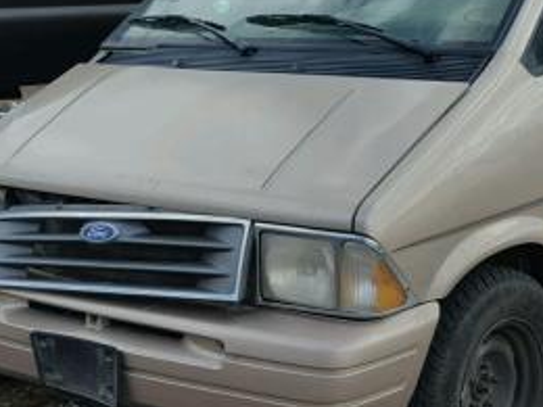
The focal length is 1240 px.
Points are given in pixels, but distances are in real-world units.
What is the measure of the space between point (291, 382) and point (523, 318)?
78 cm

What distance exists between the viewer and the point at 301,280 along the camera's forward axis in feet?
9.89

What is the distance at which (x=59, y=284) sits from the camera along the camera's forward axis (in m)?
3.37

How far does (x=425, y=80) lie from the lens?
3317 millimetres

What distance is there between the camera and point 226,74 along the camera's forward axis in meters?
3.67

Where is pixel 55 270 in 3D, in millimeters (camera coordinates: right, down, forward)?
(-570, 176, 3428)

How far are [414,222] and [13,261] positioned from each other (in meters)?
1.16

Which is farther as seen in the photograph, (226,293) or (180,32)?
(180,32)

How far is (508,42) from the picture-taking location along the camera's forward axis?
3.38m

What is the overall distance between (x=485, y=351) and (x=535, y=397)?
27 cm

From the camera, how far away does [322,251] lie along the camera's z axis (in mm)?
2973

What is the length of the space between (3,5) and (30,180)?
2764mm

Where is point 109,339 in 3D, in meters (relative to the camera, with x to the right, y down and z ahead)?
(-0.41, 0.34, 3.26)

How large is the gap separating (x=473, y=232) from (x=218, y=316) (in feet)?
2.23

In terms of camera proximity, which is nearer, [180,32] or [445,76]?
[445,76]

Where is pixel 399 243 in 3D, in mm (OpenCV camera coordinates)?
(305, 95, 2955)

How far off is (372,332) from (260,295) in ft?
0.99

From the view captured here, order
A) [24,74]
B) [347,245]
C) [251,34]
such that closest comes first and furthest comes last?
[347,245] → [251,34] → [24,74]

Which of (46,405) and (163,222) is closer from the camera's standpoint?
(163,222)

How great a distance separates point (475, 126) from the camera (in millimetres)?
3191

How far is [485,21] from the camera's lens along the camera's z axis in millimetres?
3480

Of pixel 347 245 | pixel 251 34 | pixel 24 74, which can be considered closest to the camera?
pixel 347 245

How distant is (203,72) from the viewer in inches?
147
